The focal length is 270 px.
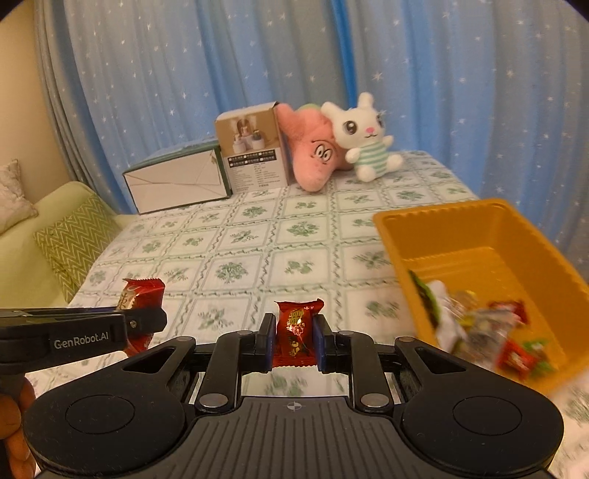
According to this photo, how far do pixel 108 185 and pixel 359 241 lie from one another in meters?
1.42

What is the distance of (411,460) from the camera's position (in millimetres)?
37

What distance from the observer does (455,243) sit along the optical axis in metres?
0.34

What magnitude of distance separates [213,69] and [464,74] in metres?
0.81

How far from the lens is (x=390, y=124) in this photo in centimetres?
67.4

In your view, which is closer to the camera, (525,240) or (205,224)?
(525,240)

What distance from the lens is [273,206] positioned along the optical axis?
543 mm

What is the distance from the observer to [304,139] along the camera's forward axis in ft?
1.86

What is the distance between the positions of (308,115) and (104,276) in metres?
0.55

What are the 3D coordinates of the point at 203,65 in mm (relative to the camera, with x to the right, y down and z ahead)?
(-310, -655, 749)

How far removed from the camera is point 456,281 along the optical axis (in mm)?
305

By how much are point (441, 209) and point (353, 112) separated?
309mm

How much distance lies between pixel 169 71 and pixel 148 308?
970 mm

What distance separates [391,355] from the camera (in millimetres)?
86

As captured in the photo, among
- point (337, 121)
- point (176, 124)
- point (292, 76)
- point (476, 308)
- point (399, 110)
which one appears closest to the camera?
point (476, 308)

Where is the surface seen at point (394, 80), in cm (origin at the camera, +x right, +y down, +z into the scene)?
(26.7, -46.3, 59.0)

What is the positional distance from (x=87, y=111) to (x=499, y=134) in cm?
176.7

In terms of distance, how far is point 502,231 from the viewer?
1.015 feet

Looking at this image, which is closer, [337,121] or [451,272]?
[451,272]

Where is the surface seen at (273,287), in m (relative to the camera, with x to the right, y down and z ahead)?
(-0.026, 0.043, 0.362)

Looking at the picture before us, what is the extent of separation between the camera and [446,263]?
13.11 inches

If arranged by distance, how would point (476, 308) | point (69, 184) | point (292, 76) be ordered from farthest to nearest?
point (69, 184), point (292, 76), point (476, 308)

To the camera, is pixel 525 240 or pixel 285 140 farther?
pixel 285 140
